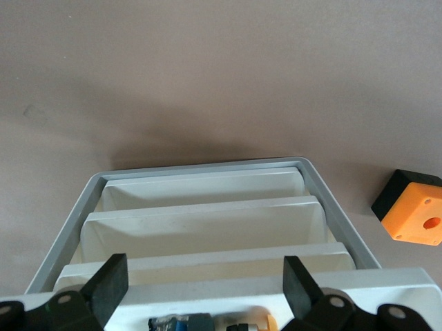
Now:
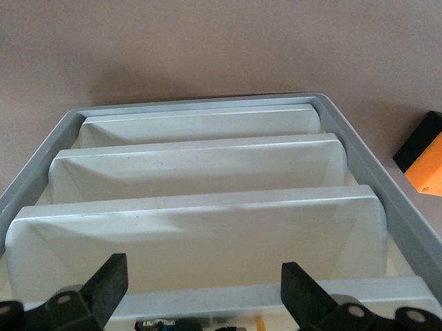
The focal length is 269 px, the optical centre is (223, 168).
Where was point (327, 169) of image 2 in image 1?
[311, 225]
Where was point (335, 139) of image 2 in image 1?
[316, 201]
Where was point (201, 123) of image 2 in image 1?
[205, 184]
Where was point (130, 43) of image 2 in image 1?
[147, 122]
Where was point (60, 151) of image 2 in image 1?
[89, 214]
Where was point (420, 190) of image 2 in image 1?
[395, 238]
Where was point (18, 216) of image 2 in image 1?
[62, 274]
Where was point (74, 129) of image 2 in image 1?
[98, 191]
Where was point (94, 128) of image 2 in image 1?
[115, 189]
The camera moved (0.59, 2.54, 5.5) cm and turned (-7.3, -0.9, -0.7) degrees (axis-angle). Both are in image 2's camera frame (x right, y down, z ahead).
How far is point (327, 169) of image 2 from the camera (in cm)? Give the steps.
Same point in image 1: (311, 225)
Lens distortion: small
Corrected for the turn = (311, 225) rotated by (7.3, 0.9, 0.7) degrees = (314, 191)
Disparity in y = 191 − 169 = 22 px
Pixels from centre = 191 − 168 = 23 px
Depth = (focal length × move down − pixels from centre × move ahead) / disparity = (269 × 2.54 − 23 × 5.5) / 22 = (683.26 − 126.5) / 22 = 556.76 / 22 = 25.3 cm
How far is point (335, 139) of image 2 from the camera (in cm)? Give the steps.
Same point in image 1: (316, 201)
Lens distortion: small
Corrected for the turn = (316, 201) rotated by (7.3, 0.9, 0.7) degrees = (320, 168)
Disparity in y = 168 − 139 = 29 px
Pixels from centre = 168 − 168 = 0 px
Depth = (focal length × move down − pixels from centre × move ahead) / disparity = (269 × 2.54 − 0 × 5.5) / 29 = (683.26 − 0) / 29 = 683.26 / 29 = 23.6 cm
